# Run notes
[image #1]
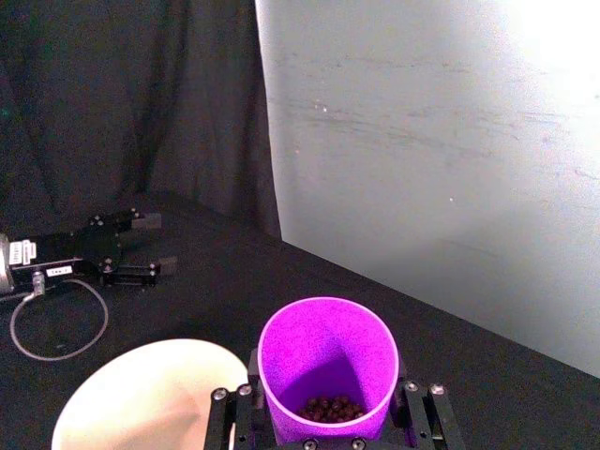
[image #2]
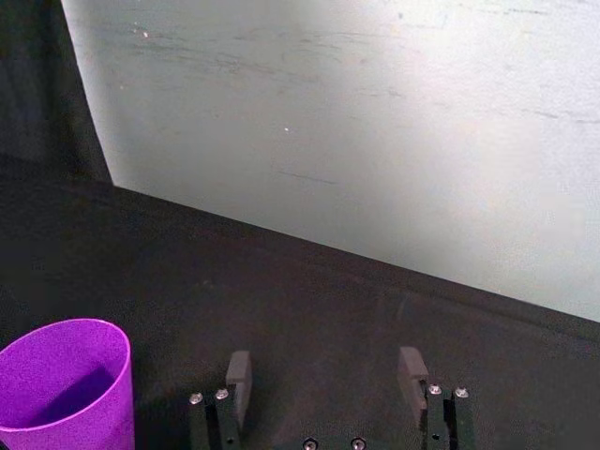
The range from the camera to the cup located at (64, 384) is 0.207 m.
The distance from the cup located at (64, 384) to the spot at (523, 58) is 0.643 m.
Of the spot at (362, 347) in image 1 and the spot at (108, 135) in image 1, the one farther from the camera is the spot at (108, 135) in image 1.
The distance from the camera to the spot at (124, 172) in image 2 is 0.939 m.
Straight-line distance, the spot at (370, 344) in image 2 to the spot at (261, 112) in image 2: 0.531 m.
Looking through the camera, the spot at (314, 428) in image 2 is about 0.247 m away.
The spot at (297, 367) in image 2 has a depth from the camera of 0.290 m.
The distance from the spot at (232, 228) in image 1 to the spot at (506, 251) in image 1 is 0.514 m.
